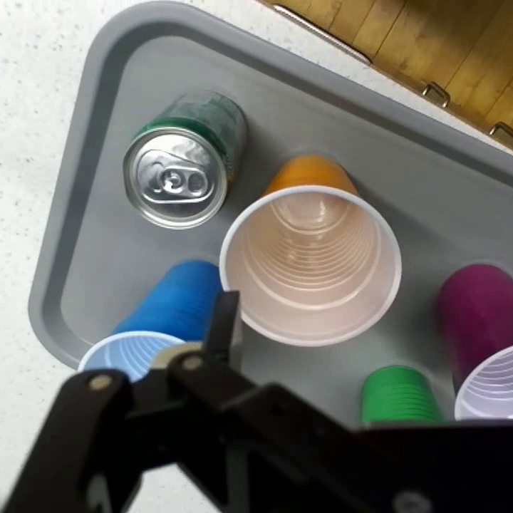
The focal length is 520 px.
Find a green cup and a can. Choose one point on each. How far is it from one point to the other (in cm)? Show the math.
Green cup: at (397, 397), depth ≈ 40.3 cm
Can: at (184, 152), depth ≈ 25.8 cm
Gap across the image ≈ 21.3 cm
Depth gap = 40.3 - 25.8 = 14.5 cm
Distance = √(gap across the image² + depth gap²) = √(21.3² + 14.5²) = 25.8 cm
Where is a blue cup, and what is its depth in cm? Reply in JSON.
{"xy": [172, 312], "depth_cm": 31.9}
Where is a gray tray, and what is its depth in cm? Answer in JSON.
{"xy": [473, 207], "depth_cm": 37.2}
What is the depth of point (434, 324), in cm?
41.9
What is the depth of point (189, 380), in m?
0.104
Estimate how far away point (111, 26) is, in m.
0.316
